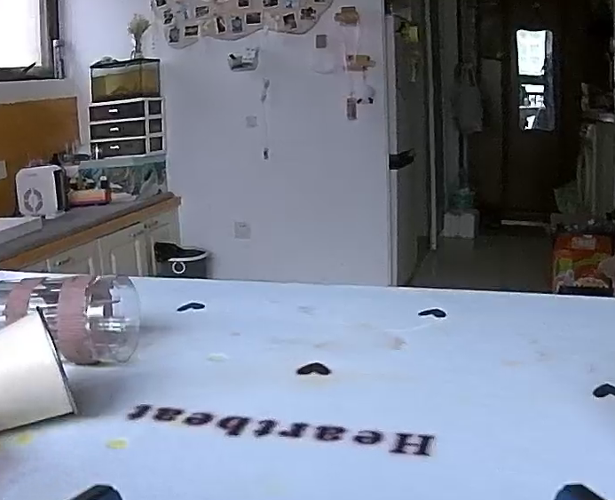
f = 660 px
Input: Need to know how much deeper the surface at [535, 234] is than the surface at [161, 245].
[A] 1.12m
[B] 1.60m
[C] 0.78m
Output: A
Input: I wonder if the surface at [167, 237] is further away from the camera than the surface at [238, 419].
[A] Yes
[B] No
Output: A
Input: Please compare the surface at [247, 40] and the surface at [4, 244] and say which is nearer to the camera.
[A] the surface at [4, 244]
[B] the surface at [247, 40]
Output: A
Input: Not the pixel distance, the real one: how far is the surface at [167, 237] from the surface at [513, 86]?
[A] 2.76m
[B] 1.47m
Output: A
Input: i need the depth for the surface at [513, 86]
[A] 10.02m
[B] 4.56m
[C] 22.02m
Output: B
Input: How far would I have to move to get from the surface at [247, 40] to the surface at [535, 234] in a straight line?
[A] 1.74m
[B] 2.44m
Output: B
